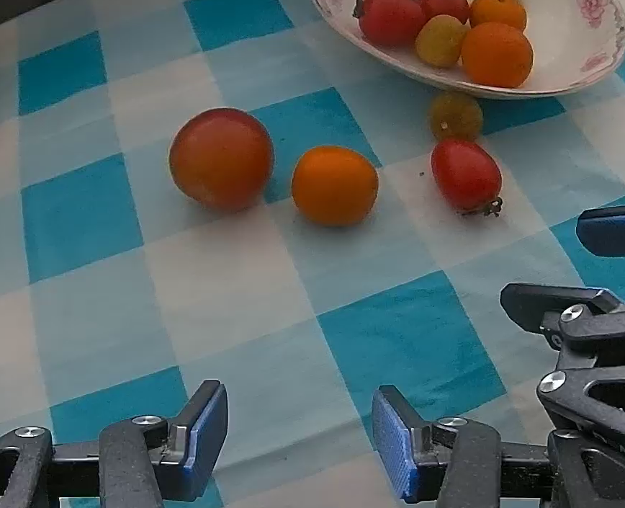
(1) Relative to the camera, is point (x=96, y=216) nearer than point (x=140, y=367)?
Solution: no
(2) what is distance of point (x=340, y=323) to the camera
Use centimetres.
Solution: approximately 20.8 cm
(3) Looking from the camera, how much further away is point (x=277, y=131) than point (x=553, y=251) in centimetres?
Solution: approximately 3.6 cm
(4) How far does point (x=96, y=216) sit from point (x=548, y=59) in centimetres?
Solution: approximately 25.4 cm
